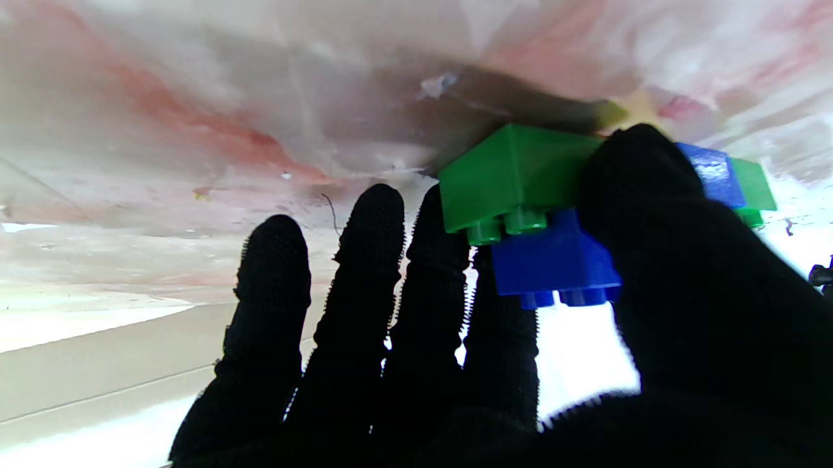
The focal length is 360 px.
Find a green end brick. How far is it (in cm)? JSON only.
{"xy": [528, 160], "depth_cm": 7.8}
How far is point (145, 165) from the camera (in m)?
0.086
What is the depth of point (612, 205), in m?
0.065
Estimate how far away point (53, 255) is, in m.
0.150
